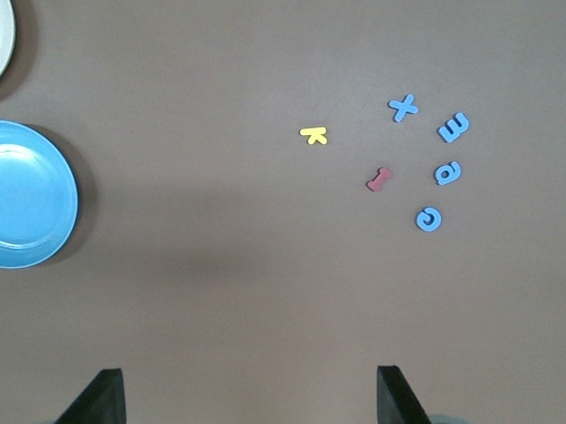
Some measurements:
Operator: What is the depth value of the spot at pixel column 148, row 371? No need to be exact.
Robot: Approx. 63cm.
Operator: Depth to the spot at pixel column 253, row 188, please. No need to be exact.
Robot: Approx. 58cm.
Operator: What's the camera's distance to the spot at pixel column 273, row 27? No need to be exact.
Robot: Approx. 55cm.
